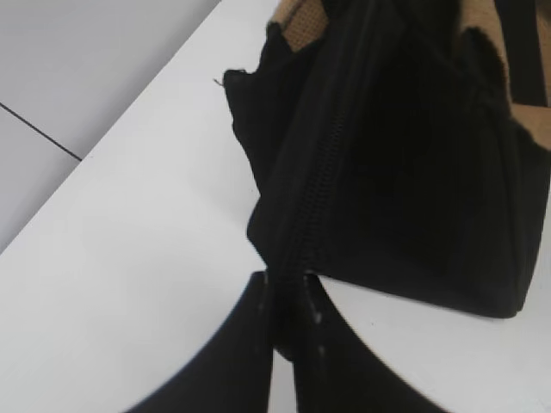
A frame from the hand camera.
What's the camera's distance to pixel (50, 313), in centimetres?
31.8 centimetres

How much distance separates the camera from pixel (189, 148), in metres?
0.341 metres

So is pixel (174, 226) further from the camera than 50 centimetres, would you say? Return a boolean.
False

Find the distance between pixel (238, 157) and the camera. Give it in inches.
12.7 inches

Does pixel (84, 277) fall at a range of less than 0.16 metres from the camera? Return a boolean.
False

